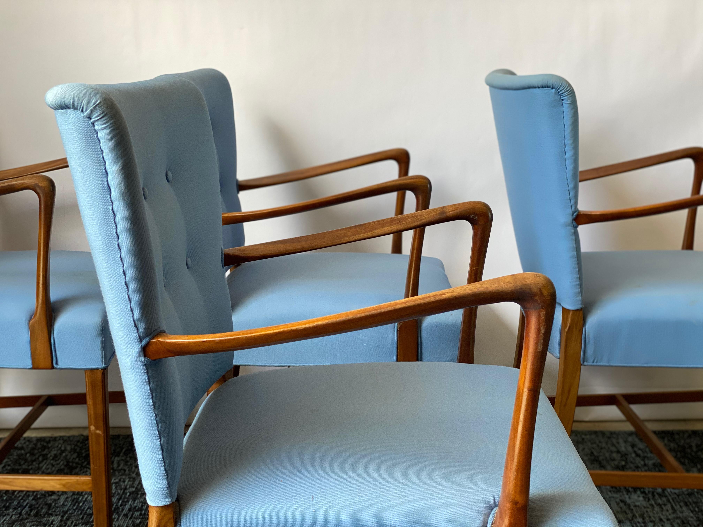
Please compare the blue fabric seat cushion at (333, 296) and point (643, 53) and say which is nearer to the camera. Answer in a sentence.
The nearer to the camera, of the blue fabric seat cushion at (333, 296) and point (643, 53), is the blue fabric seat cushion at (333, 296).
Need depth of the chair backrest support at (540, 173) from the camera. Answer in a sentence.
From the lens, the chair backrest support at (540, 173) is about 1.62 metres away.
How far away does point (378, 12) sit from the point where this was shot? Tell me briefly.
The camera is separated from point (378, 12) by 2.03 metres.
How far is it from the blue fabric seat cushion at (333, 296) over to the wooden armrest at (361, 232)? Answer in a sentence.
From the blue fabric seat cushion at (333, 296) to the wooden armrest at (361, 232) it is 0.20 metres.
